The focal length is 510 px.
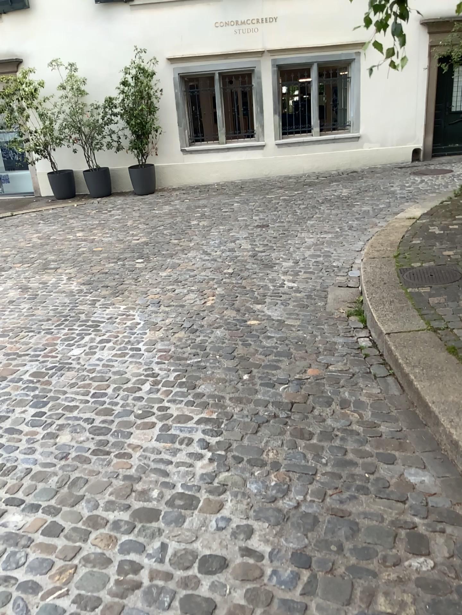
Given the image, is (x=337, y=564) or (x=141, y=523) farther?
(x=141, y=523)

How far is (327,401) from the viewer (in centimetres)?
281

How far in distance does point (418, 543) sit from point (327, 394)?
3.63ft

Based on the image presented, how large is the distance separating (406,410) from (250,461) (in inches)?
34.8

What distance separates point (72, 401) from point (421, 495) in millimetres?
1993

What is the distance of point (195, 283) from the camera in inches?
194

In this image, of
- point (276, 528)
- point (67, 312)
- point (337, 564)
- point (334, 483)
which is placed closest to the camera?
point (337, 564)

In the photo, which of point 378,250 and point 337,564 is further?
point 378,250

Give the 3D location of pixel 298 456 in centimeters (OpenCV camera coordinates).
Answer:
(31, 72, 236)

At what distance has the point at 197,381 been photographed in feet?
10.2

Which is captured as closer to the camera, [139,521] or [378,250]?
[139,521]

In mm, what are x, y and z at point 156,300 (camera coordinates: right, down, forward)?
(-658, -4, 4578)

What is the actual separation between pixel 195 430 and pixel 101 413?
608 mm

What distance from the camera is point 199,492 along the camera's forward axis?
219 cm

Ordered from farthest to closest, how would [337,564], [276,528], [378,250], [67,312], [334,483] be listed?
1. [378,250]
2. [67,312]
3. [334,483]
4. [276,528]
5. [337,564]

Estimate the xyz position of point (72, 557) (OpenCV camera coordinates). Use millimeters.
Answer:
(-592, 965, 1922)

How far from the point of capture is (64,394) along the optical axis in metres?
3.16

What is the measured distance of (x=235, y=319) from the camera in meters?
4.02

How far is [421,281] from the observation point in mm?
4066

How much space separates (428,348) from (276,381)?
91cm

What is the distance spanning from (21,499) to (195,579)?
3.06ft

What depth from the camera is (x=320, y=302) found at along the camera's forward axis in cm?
428

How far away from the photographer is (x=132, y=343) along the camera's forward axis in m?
3.75
